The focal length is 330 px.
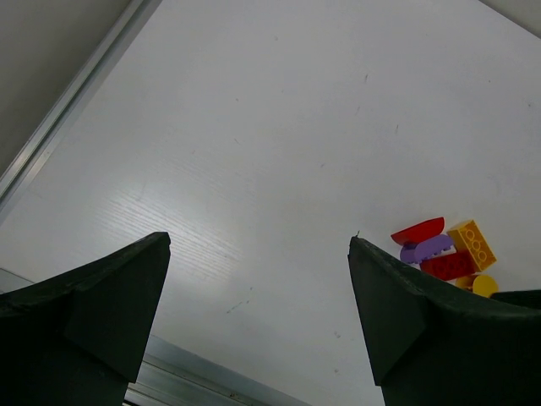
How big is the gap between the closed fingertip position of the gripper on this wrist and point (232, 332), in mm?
256

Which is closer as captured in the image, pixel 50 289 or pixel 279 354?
pixel 50 289

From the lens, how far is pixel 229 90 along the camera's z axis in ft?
1.409

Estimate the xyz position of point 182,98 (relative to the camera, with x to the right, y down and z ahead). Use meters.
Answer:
(-0.110, -0.134, 0.413)

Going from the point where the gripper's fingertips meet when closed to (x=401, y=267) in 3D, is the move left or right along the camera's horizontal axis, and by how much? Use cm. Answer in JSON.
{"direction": "right", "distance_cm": 4.7}

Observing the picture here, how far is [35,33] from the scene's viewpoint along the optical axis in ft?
1.155

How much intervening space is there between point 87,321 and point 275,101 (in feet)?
1.302

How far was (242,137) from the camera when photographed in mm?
420

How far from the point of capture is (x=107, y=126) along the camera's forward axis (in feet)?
1.268

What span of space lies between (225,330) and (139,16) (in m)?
0.408

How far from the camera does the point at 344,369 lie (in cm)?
38.9

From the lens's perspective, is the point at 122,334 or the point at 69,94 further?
the point at 69,94

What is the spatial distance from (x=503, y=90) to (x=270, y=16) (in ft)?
1.299

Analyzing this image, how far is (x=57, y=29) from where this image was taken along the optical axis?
0.375 m

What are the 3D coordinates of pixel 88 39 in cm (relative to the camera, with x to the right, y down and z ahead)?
(-22.8, -20.9, 41.2)

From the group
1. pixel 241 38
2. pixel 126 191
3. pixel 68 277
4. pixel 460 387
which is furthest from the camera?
pixel 241 38

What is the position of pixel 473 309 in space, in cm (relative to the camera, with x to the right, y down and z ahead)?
(4.2, 2.1, 6.7)

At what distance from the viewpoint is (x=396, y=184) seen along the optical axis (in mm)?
455

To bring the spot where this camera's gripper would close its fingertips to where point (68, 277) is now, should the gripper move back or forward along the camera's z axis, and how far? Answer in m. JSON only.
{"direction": "back", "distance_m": 0.057}

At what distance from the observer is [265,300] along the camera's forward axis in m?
0.385

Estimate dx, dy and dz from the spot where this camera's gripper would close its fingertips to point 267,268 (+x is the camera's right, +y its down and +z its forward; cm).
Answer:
(0.3, 5.7, 24.3)

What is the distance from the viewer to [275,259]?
1.303ft

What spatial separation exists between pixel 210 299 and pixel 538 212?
50.3 cm

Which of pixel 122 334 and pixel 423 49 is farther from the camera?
pixel 423 49

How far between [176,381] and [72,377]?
1.030 feet

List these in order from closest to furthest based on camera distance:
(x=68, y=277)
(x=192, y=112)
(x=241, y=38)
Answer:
(x=68, y=277) → (x=192, y=112) → (x=241, y=38)

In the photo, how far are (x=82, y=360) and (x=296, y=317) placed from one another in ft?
1.079
